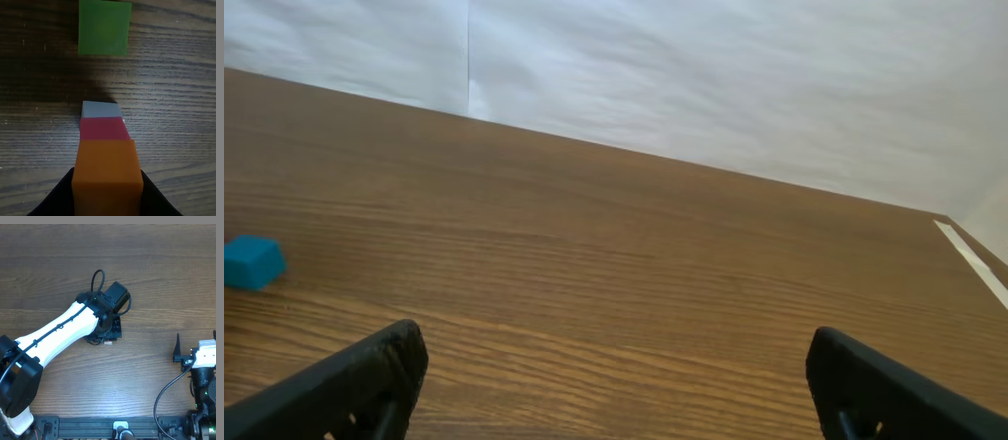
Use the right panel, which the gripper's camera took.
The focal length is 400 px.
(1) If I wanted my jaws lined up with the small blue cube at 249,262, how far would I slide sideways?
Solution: 25.7 cm left.
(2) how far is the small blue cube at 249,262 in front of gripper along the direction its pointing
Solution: 15.3 cm.
